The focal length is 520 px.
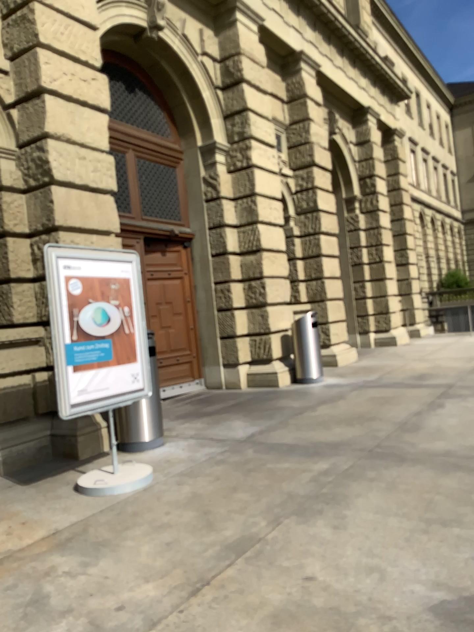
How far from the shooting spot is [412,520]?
3.13 m

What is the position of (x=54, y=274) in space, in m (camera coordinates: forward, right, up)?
(4.18, -1.46, 0.28)

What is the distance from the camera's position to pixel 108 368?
182 inches

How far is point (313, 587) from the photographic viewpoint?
2.53 metres

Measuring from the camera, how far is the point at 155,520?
3.56 metres

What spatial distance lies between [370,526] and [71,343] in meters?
2.69

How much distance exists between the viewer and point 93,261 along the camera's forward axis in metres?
4.54

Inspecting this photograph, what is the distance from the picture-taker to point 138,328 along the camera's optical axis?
495 cm

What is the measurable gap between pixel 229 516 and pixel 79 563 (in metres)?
0.99

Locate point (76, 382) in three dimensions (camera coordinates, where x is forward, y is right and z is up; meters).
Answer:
(4.29, -1.32, -0.61)

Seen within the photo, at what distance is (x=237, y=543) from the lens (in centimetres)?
307

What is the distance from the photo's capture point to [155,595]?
2.60 meters

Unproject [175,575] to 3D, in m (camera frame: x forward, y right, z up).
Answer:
(2.77, -0.32, -1.42)

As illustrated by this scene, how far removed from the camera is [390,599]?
2.37m

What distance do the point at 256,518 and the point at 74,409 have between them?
1801mm
